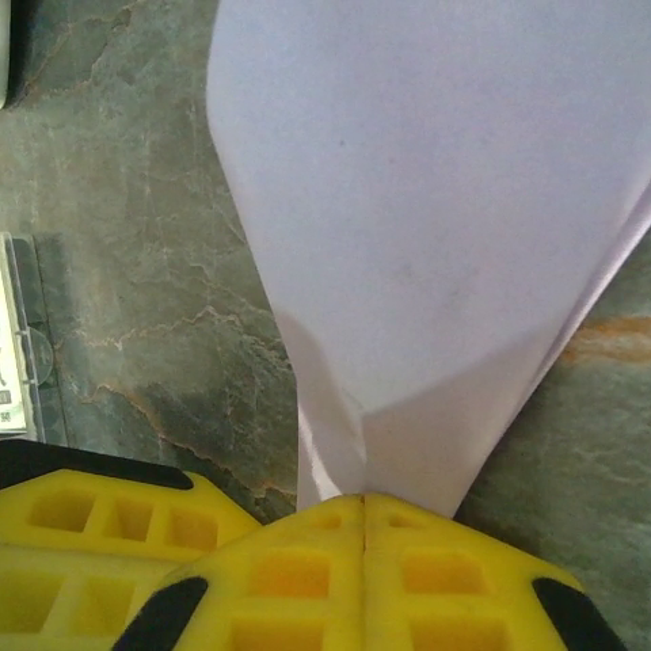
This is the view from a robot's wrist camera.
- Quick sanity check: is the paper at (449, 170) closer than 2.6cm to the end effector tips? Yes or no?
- No.
